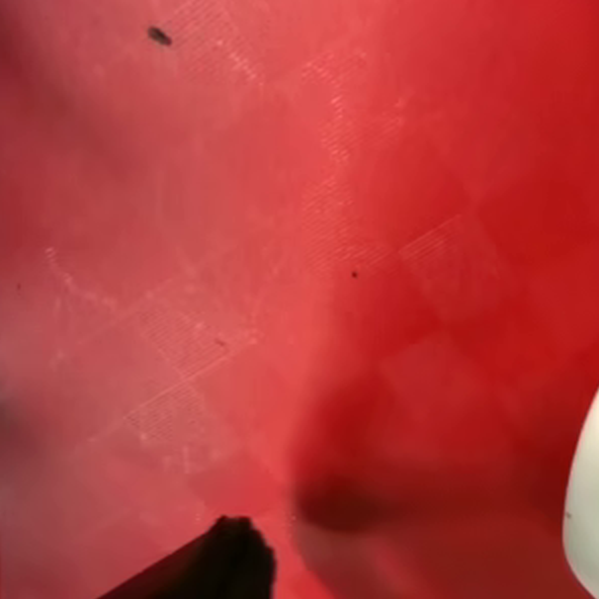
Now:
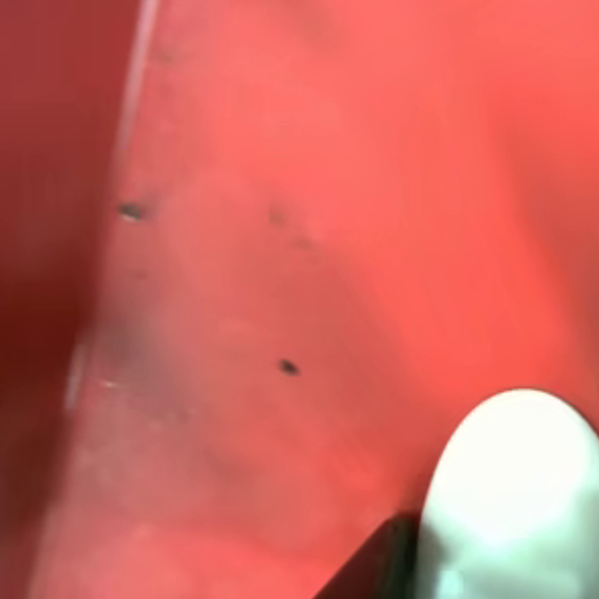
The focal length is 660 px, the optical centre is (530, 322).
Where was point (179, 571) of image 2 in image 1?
[102, 295]
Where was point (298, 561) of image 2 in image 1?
[220, 282]
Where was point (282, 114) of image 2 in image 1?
out of view
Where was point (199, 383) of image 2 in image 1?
[75, 66]
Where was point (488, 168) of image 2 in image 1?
out of view
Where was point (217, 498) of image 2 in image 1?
[123, 207]
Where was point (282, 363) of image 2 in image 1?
[156, 34]
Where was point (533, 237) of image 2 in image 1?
out of view
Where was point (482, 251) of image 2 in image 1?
out of view
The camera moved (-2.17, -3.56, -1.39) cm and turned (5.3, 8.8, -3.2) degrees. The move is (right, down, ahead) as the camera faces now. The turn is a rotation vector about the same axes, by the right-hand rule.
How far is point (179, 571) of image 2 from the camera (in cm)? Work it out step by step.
Match in image 1: (102, 295)
Lens distortion: small
Corrected for the turn = (102, 295) rotated by (-5.3, -8.8, 3.2) degrees = (-58, 327)
Disparity in y = 327 - 571 = -244 px
Pixels from centre = 327 - 322 = 5 px
Depth = (focal length × move down - pixels from centre × move ahead) / disparity = (660 × (-3.56) - 5 × (-1.39)) / (-244) = (-2349.6 - (-6.95)) / (-244) = -2342.65 / (-244) = 9.6 cm
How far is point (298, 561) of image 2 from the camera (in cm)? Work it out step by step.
Match in image 1: (220, 282)
Lens distortion: small
Corrected for the turn = (220, 282) rotated by (-5.3, -8.8, 3.2) degrees = (88, 321)
Disparity in y = 321 - 561 = -240 px
Pixels from centre = 321 - 322 = -1 px
Depth = (focal length × move down - pixels from centre × move ahead) / disparity = (660 × (-3.56) - (-1) × (-1.39)) / (-240) = (-2349.6 - 1.39) / (-240) = -2350.99 / (-240) = 9.8 cm
